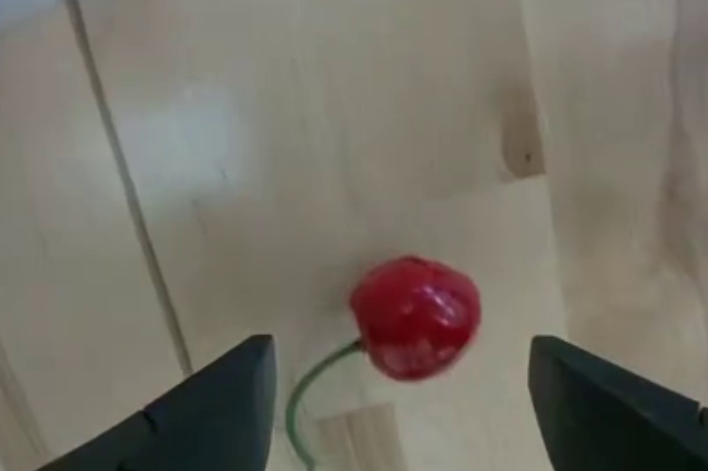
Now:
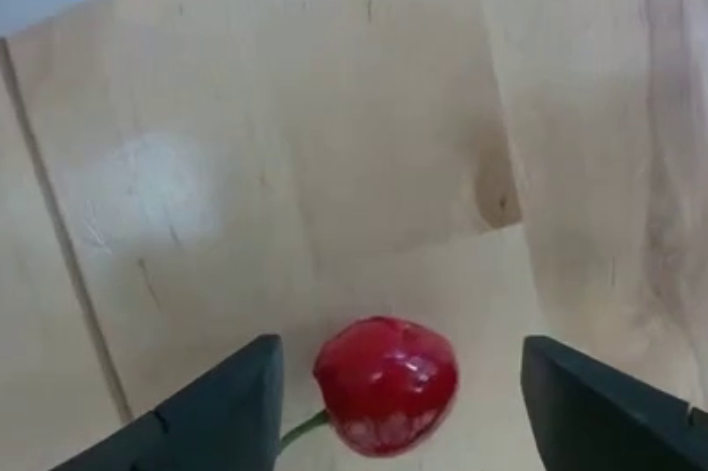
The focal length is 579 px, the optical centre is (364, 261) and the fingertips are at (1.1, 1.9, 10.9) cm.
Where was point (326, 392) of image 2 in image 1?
[361, 321]
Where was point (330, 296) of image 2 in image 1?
[366, 236]
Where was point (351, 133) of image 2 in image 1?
[387, 87]
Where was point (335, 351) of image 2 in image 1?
[369, 286]
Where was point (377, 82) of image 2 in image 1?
[413, 38]
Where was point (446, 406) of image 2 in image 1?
[469, 339]
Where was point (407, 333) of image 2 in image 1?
[436, 272]
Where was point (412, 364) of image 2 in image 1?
[439, 298]
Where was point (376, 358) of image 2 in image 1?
[406, 292]
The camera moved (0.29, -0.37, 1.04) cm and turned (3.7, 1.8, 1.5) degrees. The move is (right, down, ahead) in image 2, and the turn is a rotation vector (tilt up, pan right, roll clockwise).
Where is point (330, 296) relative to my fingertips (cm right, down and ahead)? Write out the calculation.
Same point in image 1: (366, 236)
Lens distortion: small
Without the rotation = (366, 236) rotated by (-3.7, -1.8, -1.5) degrees = (348, 274)
Shift in y = 274 - 296 = -22 px
Pixels from centre = 274 - 261 = 13 px
Depth = (focal length · move down - pixels from centre · move ahead) / shift = (579 · (-0.37) - 13 · 1.04) / (-22) = (-214.23 - 13.52) / (-22) = -227.75 / (-22) = 10.4 cm
Right of the camera = (x - centre x) · depth / focal length = (330 - 364) · 10.4 / 579 = -0.6 cm
Down from the camera = (y - centre y) · depth / focal length = (296 - 261) · 10.4 / 579 = 0.6 cm
From the fingertips = (right, down, depth) - fingertips = (-0.6, 0.6, 10.4) - (1.1, 1.9, 10.9) = (-1.7, -1.3, -0.5) cm
Would the fingertips close on that exact spot? maybe
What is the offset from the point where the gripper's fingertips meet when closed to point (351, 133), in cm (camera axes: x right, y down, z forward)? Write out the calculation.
Same point in image 1: (387, 87)
Lens distortion: small
Without the rotation = (387, 87) rotated by (-3.7, -1.8, -1.5) degrees = (365, 127)
Shift in x = 365 - 351 = 14 px
Pixels from centre = 365 - 364 = 1 px
Depth = (focal length · move right - pixels from centre · move ahead) / shift = (579 · 0.29 - 1 · 1.04) / 14 = (167.91 - 1.04) / 14 = 166.87 / 14 = 11.9 cm
Right of the camera = (x - centre x) · depth / focal length = (351 - 364) · 11.9 / 579 = -0.3 cm
Down from the camera = (y - centre y) · depth / focal length = (133 - 261) · 11.9 / 579 = -2.6 cm
From the fingertips = (right, down, depth) - fingertips = (-0.3, -2.6, 11.9) - (1.1, 1.9, 10.9) = (-1.4, -4.5, 1.0) cm
Would the fingertips close on that exact spot? no
